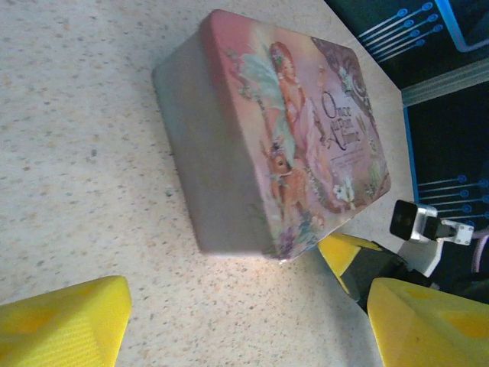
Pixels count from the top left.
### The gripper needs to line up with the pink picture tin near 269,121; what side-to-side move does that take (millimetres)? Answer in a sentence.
The left/right gap between the gripper fingers and the pink picture tin near 269,121 measures 14 millimetres right.

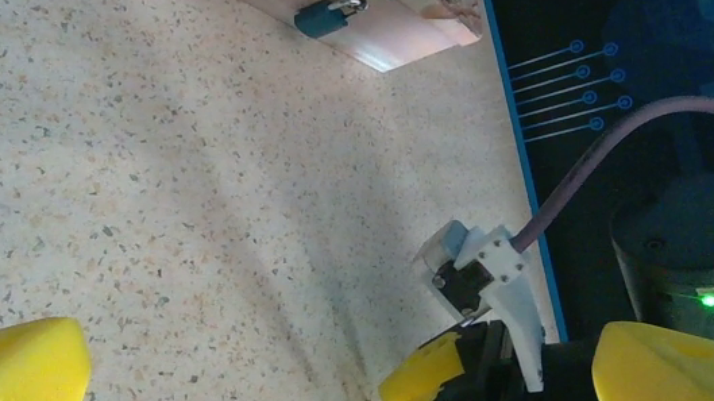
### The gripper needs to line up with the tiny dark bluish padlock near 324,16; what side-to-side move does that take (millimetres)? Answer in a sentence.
The left/right gap between the gripper fingers and the tiny dark bluish padlock near 324,16 measures 10 millimetres left.

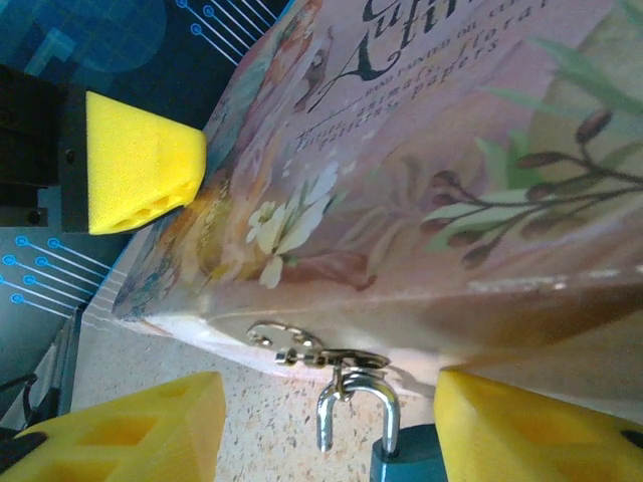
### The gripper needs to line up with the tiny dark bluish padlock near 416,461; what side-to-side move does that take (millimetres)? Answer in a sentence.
The left/right gap between the gripper fingers and the tiny dark bluish padlock near 416,461 measures 24 millimetres right.

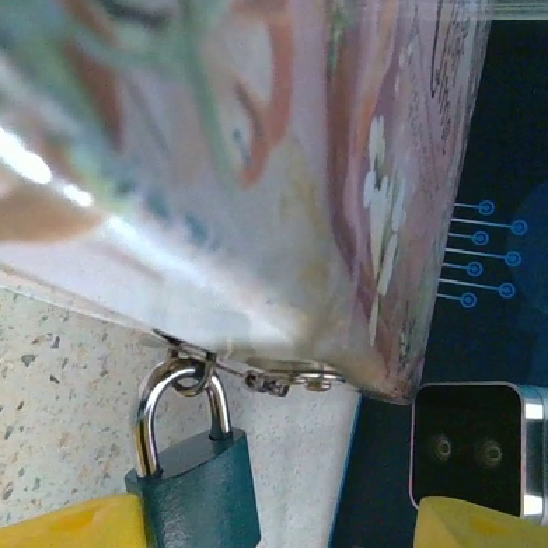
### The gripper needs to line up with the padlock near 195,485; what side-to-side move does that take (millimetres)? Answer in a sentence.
The left/right gap between the gripper fingers and the padlock near 195,485 measures 15 millimetres left.

